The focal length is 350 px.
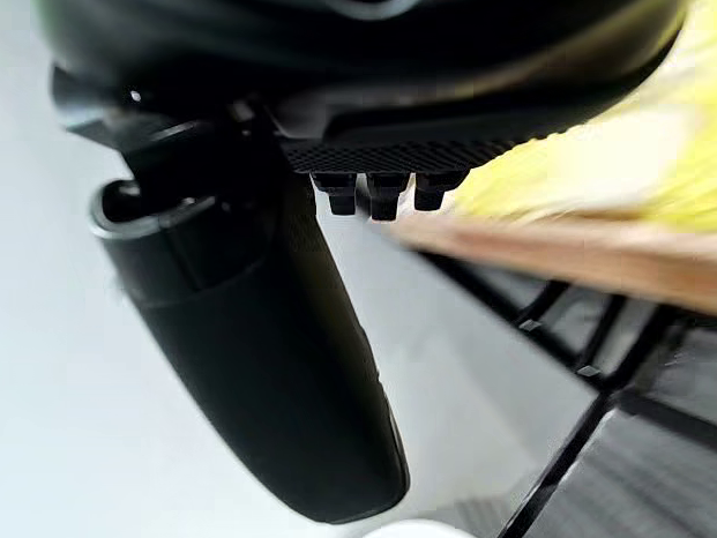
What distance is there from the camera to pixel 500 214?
1.109ft

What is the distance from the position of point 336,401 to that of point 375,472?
2.2 centimetres

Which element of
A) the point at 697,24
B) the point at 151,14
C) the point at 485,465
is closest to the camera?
the point at 151,14

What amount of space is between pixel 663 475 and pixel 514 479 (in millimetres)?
297

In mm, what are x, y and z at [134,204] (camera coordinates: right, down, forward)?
(-32, -9, 50)

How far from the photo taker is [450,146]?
0.063 meters

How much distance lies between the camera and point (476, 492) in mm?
775

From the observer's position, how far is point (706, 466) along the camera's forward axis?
655mm

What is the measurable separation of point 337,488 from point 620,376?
98.1 cm

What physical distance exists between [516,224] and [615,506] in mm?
826

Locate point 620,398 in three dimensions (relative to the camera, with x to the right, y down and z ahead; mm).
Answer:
(618, 307, 810)

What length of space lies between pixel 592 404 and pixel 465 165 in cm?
97.4

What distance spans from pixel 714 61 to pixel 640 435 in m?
0.887

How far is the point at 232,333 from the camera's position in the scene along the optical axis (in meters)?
0.053

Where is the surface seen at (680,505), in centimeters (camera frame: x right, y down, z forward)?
(63.3, 46.4, 65.2)

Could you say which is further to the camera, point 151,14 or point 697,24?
point 697,24

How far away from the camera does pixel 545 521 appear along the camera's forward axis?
82.3cm

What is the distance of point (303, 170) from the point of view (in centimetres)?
7.5

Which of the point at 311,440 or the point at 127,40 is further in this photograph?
the point at 311,440

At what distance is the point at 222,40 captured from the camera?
4.1cm

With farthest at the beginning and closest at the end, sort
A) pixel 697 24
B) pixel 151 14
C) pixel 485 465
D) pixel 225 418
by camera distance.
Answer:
pixel 485 465 → pixel 697 24 → pixel 225 418 → pixel 151 14

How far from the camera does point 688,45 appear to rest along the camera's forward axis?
0.779 feet

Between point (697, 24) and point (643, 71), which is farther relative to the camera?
point (697, 24)
